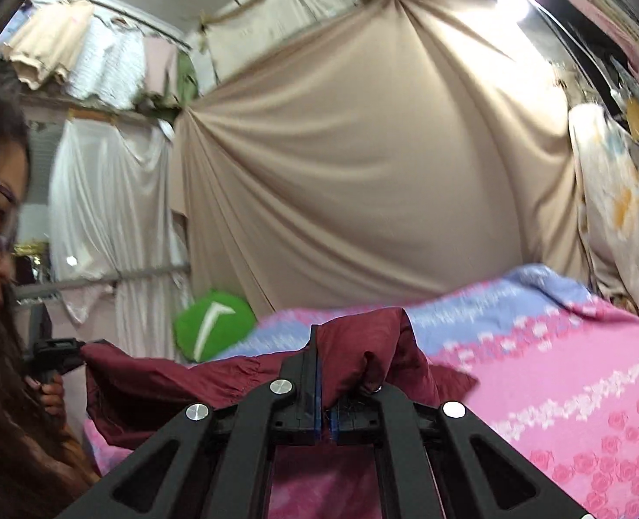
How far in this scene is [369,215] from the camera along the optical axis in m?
0.808

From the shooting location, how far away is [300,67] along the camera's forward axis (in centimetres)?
77.8

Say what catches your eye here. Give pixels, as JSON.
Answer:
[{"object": "jacket", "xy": [366, 344]}]

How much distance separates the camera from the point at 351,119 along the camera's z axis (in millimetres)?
761

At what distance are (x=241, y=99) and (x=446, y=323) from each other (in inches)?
42.58

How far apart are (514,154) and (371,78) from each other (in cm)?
50.1

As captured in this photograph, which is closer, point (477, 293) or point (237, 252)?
point (477, 293)

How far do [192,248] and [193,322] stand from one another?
328 millimetres

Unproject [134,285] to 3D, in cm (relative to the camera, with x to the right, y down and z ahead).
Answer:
(-72.9, 9.7, 87.7)

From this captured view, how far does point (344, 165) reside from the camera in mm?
799

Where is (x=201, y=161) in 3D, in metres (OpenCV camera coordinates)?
(-0.510, -0.426, 1.033)

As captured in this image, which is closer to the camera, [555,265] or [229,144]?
[555,265]

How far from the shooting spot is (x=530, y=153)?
54.9 cm

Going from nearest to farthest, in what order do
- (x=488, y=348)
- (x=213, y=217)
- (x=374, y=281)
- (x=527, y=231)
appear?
(x=488, y=348) < (x=527, y=231) < (x=374, y=281) < (x=213, y=217)

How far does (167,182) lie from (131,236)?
1.078ft

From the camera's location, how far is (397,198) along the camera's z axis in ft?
2.523

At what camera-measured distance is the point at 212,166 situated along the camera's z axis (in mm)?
1036

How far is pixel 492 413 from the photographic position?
0.308 metres
